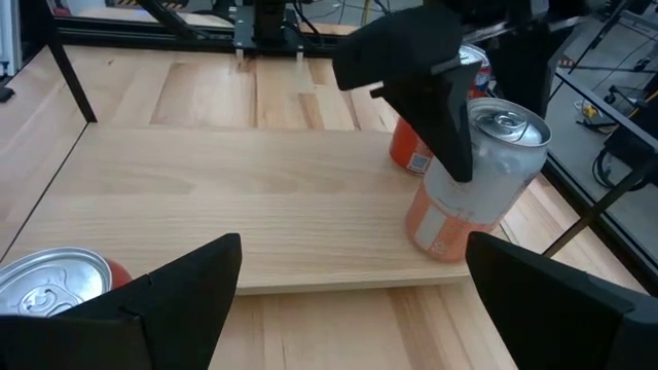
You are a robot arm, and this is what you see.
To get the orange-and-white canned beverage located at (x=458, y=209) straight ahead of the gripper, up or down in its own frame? down
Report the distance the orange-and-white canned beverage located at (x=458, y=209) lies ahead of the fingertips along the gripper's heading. 0.131 m
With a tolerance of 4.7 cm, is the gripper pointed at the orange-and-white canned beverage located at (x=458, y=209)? no
